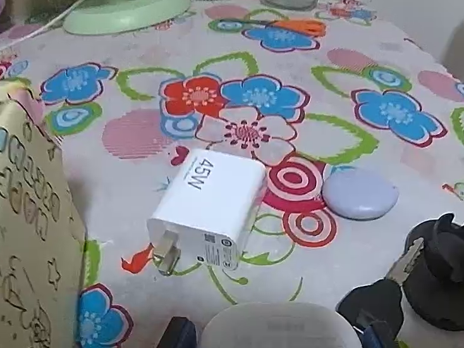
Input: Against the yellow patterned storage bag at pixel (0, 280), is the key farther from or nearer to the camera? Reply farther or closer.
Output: farther
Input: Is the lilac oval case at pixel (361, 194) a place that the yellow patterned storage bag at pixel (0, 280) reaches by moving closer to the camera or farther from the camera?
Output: farther
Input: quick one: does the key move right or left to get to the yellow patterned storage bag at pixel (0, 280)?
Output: left
